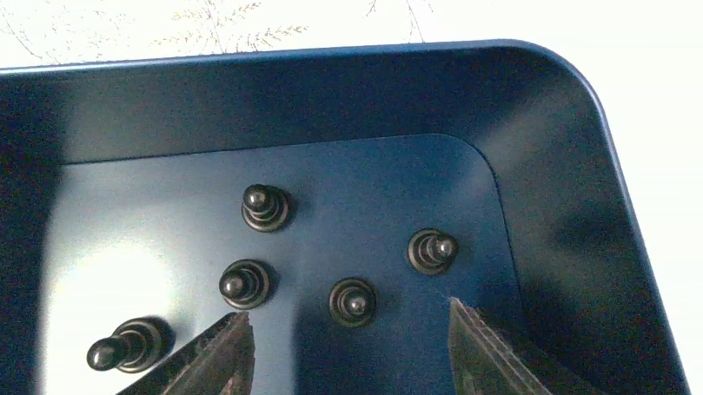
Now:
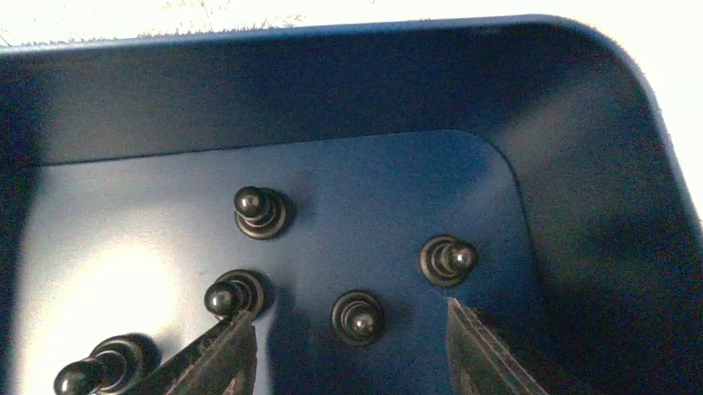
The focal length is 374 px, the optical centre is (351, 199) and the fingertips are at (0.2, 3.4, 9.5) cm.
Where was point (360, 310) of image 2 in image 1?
[354, 294]
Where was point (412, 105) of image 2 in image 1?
[402, 113]
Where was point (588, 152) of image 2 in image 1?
[553, 156]
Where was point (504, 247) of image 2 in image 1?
[482, 239]
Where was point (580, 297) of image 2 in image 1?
[549, 284]
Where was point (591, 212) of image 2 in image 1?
[555, 209]
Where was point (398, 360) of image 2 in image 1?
[388, 340]
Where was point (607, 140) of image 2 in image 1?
[567, 146]
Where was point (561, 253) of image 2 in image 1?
[532, 246]
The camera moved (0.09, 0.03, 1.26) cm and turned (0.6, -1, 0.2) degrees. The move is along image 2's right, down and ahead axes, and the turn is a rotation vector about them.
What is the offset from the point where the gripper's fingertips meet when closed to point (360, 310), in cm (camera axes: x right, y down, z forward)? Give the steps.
In image 1: (354, 294)
Lens distortion: small
Corrected for the turn = (354, 294) rotated by (-0.6, 1, -0.2) degrees = (361, 298)
Parallax in y = 298 - 310 = -12 px
Pixels from centre = 298 - 199 = 99 px
Depth = (focal length * move down - pixels from centre * move ahead) / parallax = (374 * 0.03 - 99 * 1.26) / (-12) = (11.22 - 124.74) / (-12) = -113.52 / (-12) = 9.5 cm
Right of the camera = (x - centre x) * depth / focal length = (360 - 351) * 9.5 / 374 = 0.2 cm
Down from the camera = (y - centre y) * depth / focal length = (310 - 199) * 9.5 / 374 = 2.8 cm
From the fingertips = (right, down, depth) - fingertips = (0.2, 2.8, 9.5) - (0.2, 3.4, 9.5) = (0.0, -0.6, 0.0) cm
Would closing now pinch that exact spot? yes
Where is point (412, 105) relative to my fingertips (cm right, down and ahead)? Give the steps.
In image 1: (402, 113)
Lens distortion: small
Corrected for the turn = (402, 113) rotated by (-0.6, 1, -0.2) degrees = (408, 117)
Parallax in y = 117 - 105 = 12 px
Pixels from centre = 117 - 199 = -82 px
Depth = (focal length * move down - pixels from centre * move ahead) / parallax = (374 * 0.03 - (-82) * 1.26) / 12 = (11.22 - (-103.32)) / 12 = 114.54 / 12 = 9.5 cm
Right of the camera = (x - centre x) * depth / focal length = (412 - 351) * 9.5 / 374 = 1.5 cm
Down from the camera = (y - centre y) * depth / focal length = (105 - 199) * 9.5 / 374 = -2.4 cm
From the fingertips = (right, down, depth) - fingertips = (1.5, -2.4, 9.5) - (0.2, 3.4, 9.5) = (1.3, -5.8, 0.0) cm
Would closing now pinch that exact spot? no
